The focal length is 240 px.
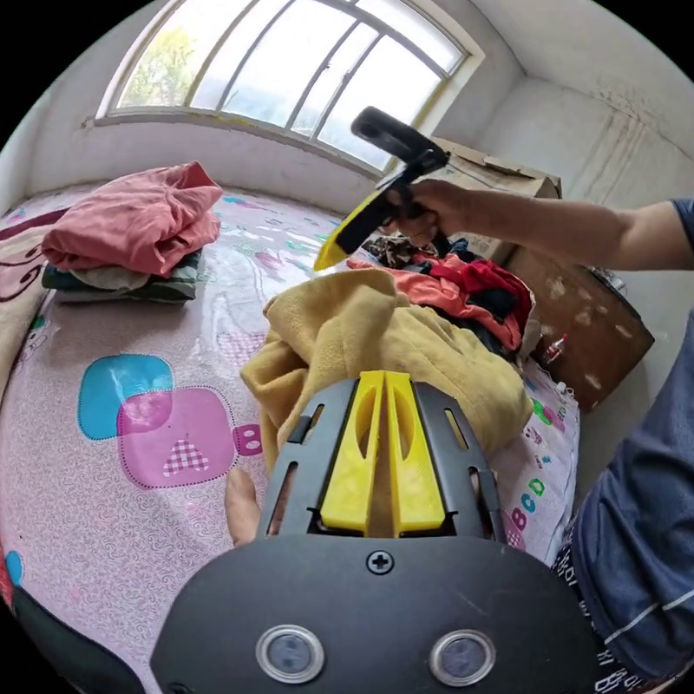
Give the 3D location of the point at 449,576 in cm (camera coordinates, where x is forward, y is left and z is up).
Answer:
(3.5, -2.2, -5.0)

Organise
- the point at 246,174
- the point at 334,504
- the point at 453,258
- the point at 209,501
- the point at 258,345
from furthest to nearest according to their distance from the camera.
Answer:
1. the point at 246,174
2. the point at 453,258
3. the point at 258,345
4. the point at 209,501
5. the point at 334,504

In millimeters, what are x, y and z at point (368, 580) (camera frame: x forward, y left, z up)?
(37, -3, -50)

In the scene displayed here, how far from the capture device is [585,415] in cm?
90.1

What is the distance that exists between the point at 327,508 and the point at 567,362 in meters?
1.55

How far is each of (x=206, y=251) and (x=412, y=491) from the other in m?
0.69

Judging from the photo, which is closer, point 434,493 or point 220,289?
point 434,493

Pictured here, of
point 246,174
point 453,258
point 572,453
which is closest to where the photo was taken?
point 572,453

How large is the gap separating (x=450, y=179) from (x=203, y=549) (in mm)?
2131

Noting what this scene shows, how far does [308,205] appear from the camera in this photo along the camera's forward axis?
1.75 metres

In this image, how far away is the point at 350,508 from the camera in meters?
0.06

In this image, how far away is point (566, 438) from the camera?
57.5 centimetres

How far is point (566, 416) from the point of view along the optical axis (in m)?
0.73

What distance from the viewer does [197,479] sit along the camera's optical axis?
19.0 centimetres

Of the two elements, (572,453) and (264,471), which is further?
(572,453)

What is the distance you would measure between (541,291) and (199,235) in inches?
61.90

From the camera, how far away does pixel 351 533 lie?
0.06 meters

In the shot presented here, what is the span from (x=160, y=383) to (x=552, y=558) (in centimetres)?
65.7

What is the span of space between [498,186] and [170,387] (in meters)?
1.96

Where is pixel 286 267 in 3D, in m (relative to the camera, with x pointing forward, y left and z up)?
(0.650, 0.166, 0.219)

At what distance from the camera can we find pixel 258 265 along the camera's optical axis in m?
0.59

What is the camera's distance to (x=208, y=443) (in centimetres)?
22.5

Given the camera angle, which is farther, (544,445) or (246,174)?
(246,174)
